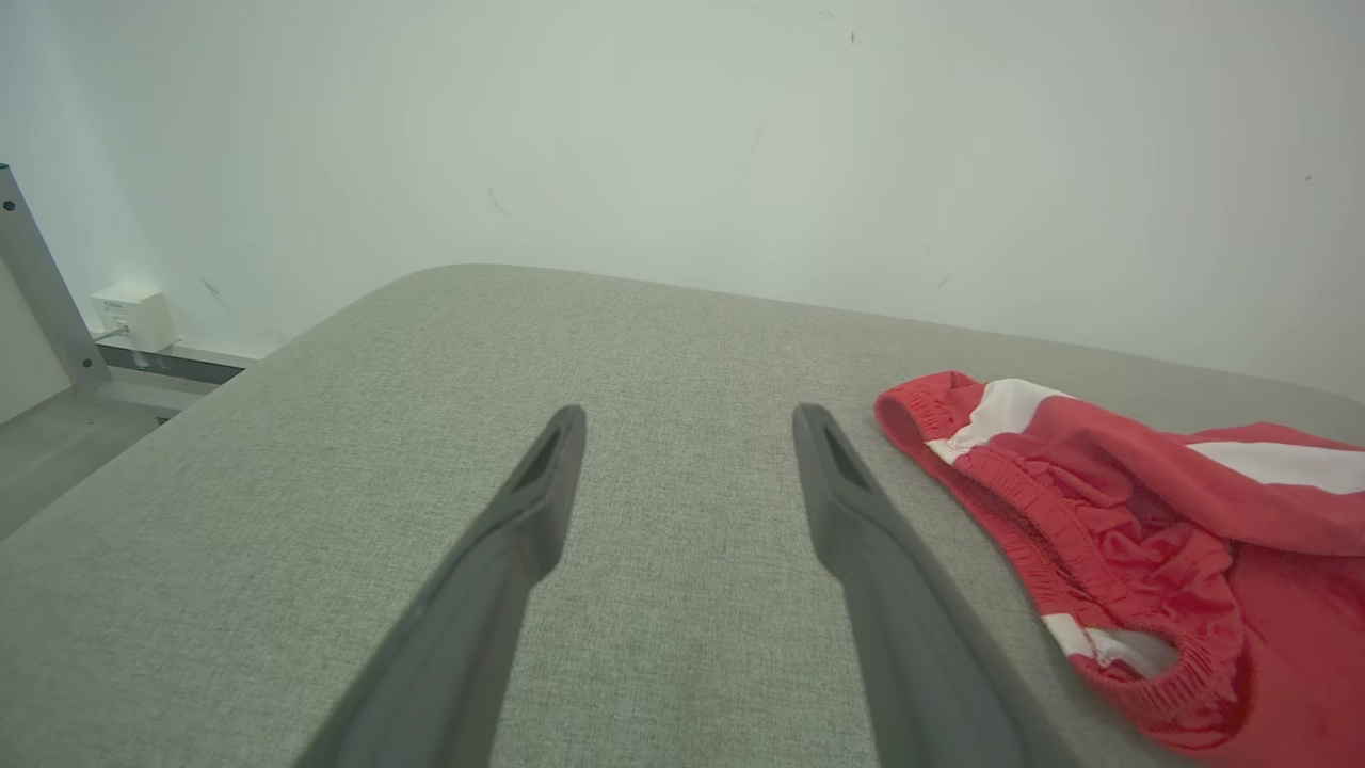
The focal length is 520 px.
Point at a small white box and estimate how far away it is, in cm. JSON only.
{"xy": [130, 315], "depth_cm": 76.0}
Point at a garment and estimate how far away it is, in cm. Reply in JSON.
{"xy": [1152, 534], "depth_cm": 23.2}
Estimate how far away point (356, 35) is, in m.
0.574
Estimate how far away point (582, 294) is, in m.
0.456
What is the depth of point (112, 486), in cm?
24.1
